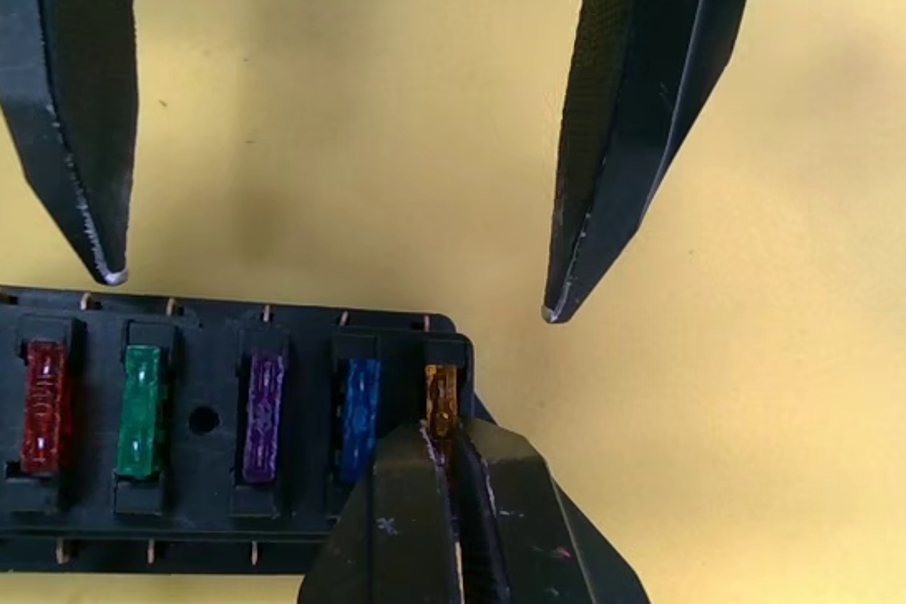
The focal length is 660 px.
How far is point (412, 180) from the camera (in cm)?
14.1
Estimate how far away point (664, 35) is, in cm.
7.9
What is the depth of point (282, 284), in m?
0.132
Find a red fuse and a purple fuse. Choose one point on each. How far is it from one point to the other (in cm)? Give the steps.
Red fuse: at (45, 430), depth ≈ 9.9 cm
Purple fuse: at (267, 367), depth ≈ 10.6 cm
Gap in the image plane ≈ 3.4 cm
Depth gap = 10.6 - 9.9 = 0.7 cm
Distance = sqrt(gap in the image plane^2 + depth gap^2) = sqrt(3.4^2 + 0.7^2) = 3.5 cm
